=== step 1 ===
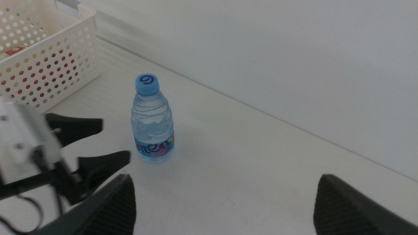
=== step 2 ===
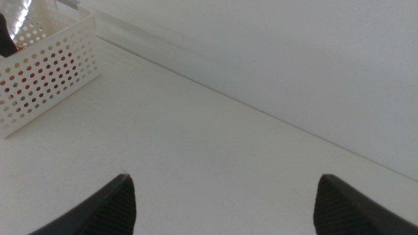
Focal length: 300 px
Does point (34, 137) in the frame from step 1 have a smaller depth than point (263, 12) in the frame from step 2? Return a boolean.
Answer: True
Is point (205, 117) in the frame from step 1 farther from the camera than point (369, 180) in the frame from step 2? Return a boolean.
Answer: True
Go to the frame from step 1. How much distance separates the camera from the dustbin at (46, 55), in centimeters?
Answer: 51.5
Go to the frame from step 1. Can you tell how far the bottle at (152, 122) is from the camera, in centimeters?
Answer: 43.7
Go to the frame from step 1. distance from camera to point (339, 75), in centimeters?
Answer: 48.9
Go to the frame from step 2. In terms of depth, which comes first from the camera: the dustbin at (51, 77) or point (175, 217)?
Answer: point (175, 217)
